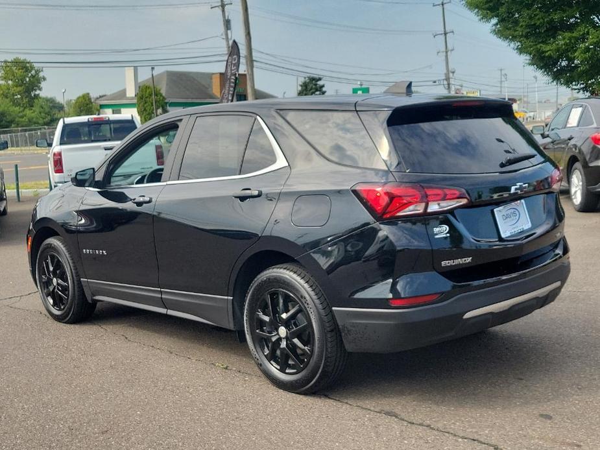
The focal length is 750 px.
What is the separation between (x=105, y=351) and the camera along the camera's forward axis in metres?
5.46

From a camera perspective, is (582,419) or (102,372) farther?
(102,372)

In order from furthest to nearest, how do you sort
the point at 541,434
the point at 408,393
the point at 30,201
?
the point at 30,201 > the point at 408,393 > the point at 541,434

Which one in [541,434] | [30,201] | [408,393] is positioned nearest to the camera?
[541,434]

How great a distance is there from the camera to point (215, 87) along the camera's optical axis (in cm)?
5738

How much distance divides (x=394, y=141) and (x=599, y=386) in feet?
6.10

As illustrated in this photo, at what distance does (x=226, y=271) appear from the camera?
469 centimetres

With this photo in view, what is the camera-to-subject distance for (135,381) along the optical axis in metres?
4.73

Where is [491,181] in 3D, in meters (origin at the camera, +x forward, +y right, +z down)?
(4.14, 1.06, -0.24)

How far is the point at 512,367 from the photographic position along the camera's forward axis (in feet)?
15.4

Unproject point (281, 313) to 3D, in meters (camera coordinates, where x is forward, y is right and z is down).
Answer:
(4.39, -0.11, 0.52)

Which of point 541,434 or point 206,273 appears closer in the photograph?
point 541,434

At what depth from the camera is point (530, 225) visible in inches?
171

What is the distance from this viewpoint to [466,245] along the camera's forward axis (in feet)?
13.0

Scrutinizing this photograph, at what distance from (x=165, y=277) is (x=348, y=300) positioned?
169cm

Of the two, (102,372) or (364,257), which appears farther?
(102,372)

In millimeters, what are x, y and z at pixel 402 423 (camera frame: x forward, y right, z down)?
(3898, 536, 1039)

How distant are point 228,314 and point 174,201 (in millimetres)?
877

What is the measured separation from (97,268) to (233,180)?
5.62ft

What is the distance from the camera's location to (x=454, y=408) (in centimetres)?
408

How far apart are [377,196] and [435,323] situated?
0.73 m

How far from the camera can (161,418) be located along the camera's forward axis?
13.5 ft

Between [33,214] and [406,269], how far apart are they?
4.00m
